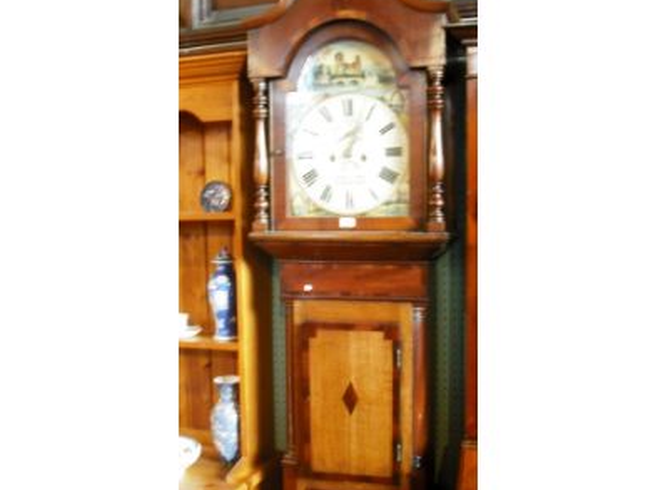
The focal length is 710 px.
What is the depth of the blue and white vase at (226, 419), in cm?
225.8
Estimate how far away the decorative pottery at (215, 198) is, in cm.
233.8
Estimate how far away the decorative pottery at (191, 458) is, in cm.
220.1
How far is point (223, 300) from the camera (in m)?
2.273
